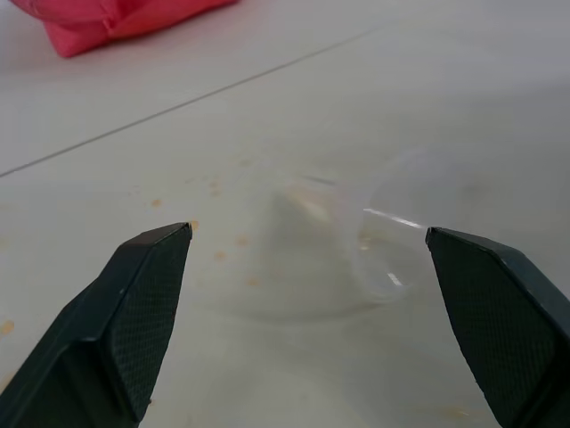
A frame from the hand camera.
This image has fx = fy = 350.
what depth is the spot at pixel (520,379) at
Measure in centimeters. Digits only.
6.4
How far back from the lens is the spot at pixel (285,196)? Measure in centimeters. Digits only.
21.8
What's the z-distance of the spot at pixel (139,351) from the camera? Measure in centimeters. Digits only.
6.7
